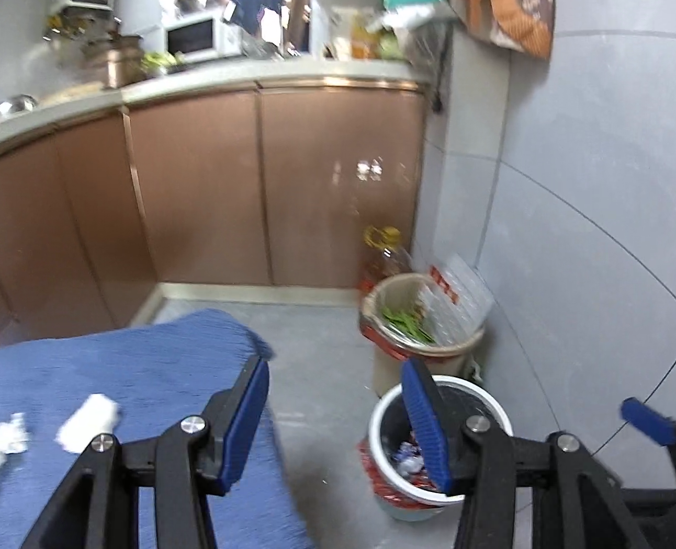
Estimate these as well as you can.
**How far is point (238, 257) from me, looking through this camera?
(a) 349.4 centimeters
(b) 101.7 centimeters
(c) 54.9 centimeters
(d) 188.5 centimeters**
(b)

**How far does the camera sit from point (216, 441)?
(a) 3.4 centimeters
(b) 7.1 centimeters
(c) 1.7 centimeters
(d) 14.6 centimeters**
(b)

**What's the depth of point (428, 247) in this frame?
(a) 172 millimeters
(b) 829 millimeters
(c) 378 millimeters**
(b)

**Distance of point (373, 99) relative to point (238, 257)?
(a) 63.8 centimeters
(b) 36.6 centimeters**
(a)

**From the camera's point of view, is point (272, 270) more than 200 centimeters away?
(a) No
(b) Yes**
(a)

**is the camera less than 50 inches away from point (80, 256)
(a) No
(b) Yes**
(b)

